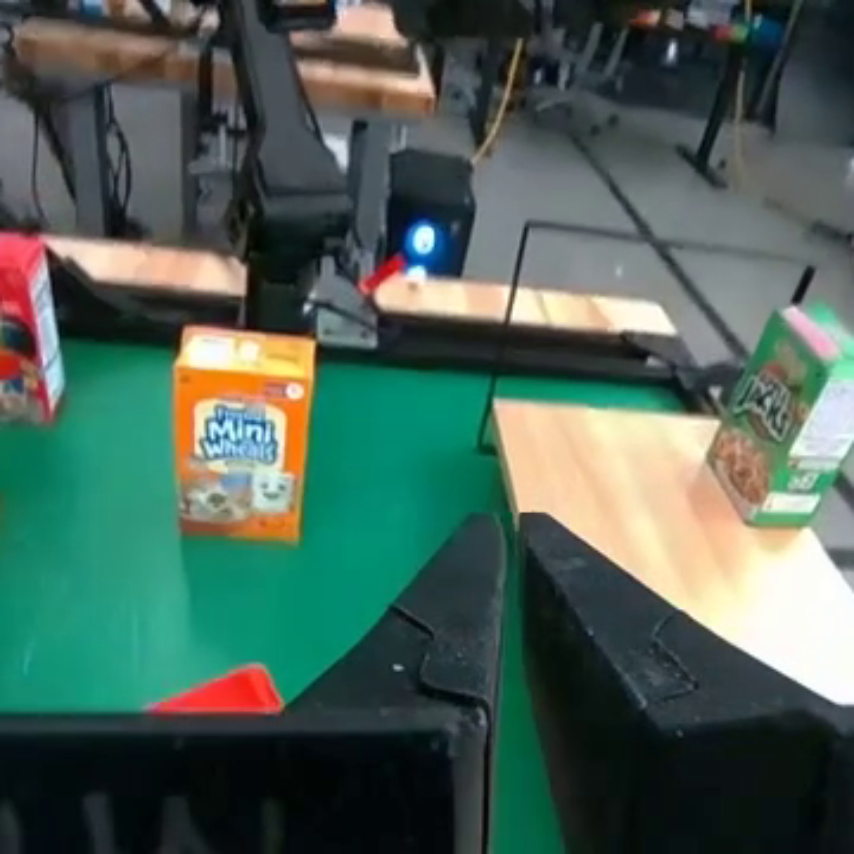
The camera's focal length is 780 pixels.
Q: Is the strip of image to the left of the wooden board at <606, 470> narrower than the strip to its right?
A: no
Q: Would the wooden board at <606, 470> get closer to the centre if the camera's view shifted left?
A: no
